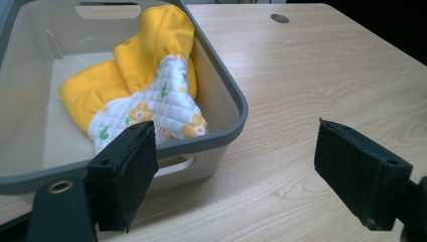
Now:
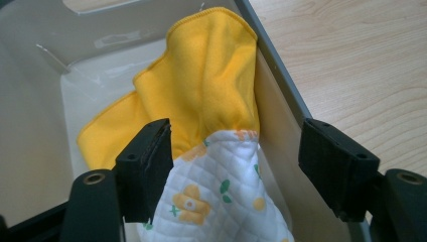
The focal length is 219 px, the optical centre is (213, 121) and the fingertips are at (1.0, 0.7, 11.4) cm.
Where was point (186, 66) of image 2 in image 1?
[149, 29]
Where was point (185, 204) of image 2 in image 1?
[136, 115]
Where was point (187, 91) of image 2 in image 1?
[148, 43]
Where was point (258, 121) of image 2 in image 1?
[196, 86]
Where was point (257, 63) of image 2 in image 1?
[195, 44]
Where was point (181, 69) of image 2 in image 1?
[146, 33]
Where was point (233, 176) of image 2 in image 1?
[169, 78]
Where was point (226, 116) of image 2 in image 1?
[168, 46]
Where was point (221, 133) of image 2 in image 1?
[165, 58]
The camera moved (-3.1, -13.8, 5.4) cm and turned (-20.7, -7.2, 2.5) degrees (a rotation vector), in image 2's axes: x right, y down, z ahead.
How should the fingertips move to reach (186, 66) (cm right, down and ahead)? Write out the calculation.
Same point in image 1: (149, 29)
Lens distortion: small
Corrected for the turn = (149, 29) rotated by (20.7, 7.2, -2.5) degrees = (159, -77)
Shift in y = -77 - 66 = -143 px
Pixels from centre = -77 - 121 = -198 px
Depth = (focal length * move down - pixels from centre * move ahead) / shift = (219 * (-13.8) - (-198) * 5.4) / (-143) = (-3022.2 - (-1069.2)) / (-143) = -1953 / (-143) = 13.7 cm
Right of the camera = (x - centre x) * depth / focal length = (186 - 213) * 13.7 / 219 = -1.7 cm
Down from the camera = (y - centre y) * depth / focal length = (66 - 121) * 13.7 / 219 = -3.4 cm
From the fingertips = (right, down, depth) - fingertips = (-1.7, -3.4, 13.7) - (1.0, 0.7, 11.4) = (-2.7, -4.1, 2.3) cm
Between the fingers? no
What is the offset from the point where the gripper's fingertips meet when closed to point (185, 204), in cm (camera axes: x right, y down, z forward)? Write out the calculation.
Same point in image 1: (136, 115)
Lens distortion: small
Corrected for the turn = (136, 115) rotated by (20.7, 7.2, -2.5) degrees = (159, 36)
Shift in y = 36 - 204 = -168 px
Pixels from centre = 36 - 121 = -85 px
Depth = (focal length * move down - pixels from centre * move ahead) / shift = (219 * (-13.8) - (-85) * 5.4) / (-168) = (-3022.2 - (-459)) / (-168) = -2563.2 / (-168) = 15.3 cm
Right of the camera = (x - centre x) * depth / focal length = (185 - 213) * 15.3 / 219 = -2.0 cm
Down from the camera = (y - centre y) * depth / focal length = (204 - 121) * 15.3 / 219 = 5.8 cm
From the fingertips = (right, down, depth) - fingertips = (-2.0, 5.8, 15.3) - (1.0, 0.7, 11.4) = (-3.0, 5.1, 3.9) cm
Between the fingers? no
